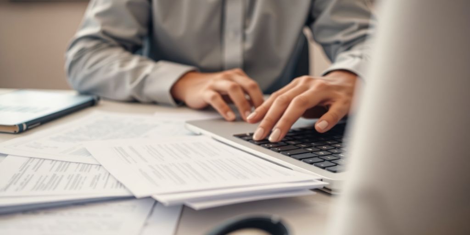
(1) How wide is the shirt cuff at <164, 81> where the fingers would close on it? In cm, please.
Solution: Around 7.8 cm
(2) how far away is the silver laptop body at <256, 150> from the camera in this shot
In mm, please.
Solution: Around 586 mm
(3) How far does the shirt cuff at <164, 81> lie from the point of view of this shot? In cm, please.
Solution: Around 94.4 cm
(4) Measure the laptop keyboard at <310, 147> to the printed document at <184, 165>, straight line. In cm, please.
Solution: Around 15.7 cm
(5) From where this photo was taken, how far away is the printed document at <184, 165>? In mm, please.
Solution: Around 540 mm
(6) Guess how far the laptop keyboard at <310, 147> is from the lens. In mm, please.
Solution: Around 609 mm
